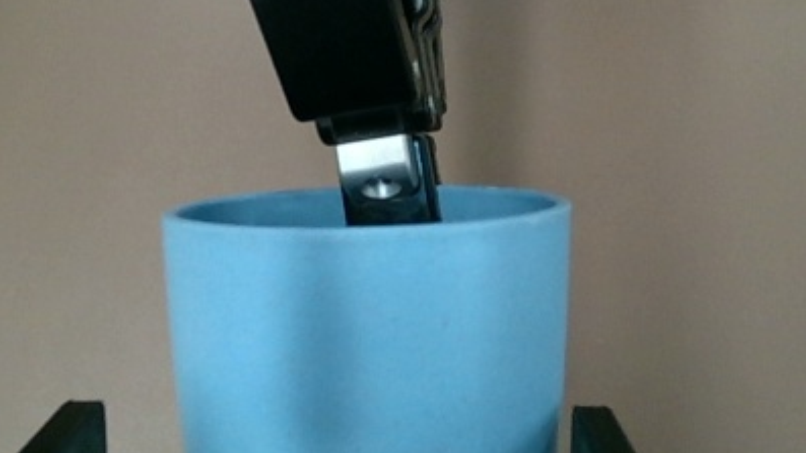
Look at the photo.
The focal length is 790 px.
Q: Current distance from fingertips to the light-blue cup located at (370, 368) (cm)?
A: ~2.4cm
